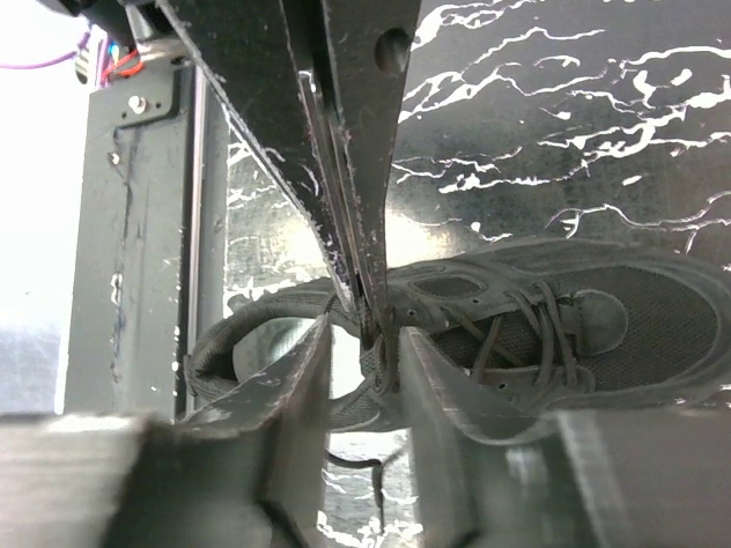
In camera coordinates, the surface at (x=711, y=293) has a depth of 19.6 centimeters.
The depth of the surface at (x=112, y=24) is 38.8 centimeters.
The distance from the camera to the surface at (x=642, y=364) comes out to 19.4 centimeters.
